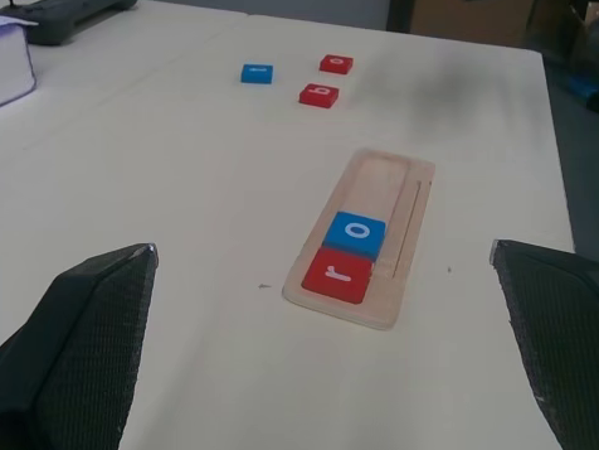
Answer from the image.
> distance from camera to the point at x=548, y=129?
46.8 cm
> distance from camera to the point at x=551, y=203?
36.8 cm
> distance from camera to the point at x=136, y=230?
31.9 cm
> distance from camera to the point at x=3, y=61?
46.1 cm
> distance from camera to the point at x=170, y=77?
52.8 cm
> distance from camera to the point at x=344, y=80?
54.3 cm
